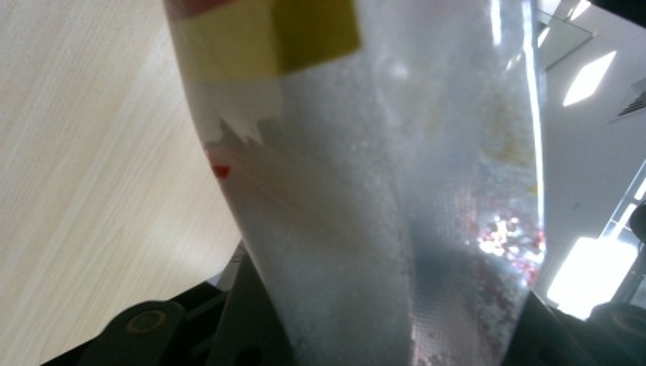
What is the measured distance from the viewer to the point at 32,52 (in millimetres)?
158

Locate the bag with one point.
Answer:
[381, 189]

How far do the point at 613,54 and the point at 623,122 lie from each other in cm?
43.8

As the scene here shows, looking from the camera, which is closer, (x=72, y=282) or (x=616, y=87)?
(x=72, y=282)

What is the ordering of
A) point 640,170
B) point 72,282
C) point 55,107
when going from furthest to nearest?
point 640,170 > point 72,282 > point 55,107

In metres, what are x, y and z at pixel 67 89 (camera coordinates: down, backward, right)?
(-0.052, -0.183, -0.142)

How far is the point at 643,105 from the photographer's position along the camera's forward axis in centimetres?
200.7

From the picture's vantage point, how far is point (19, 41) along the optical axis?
0.151 m

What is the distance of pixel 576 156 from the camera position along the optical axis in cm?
215.3

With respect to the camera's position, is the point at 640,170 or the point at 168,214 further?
the point at 640,170

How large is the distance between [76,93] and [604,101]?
2.764 metres

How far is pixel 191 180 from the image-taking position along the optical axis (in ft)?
1.195

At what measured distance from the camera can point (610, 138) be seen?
2078mm

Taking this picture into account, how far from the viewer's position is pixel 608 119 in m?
2.089

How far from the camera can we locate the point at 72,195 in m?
0.224

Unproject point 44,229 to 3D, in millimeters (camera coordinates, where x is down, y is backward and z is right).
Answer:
(31, -218, -184)

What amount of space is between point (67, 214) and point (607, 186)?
105.35 inches

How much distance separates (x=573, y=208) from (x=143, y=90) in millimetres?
2587
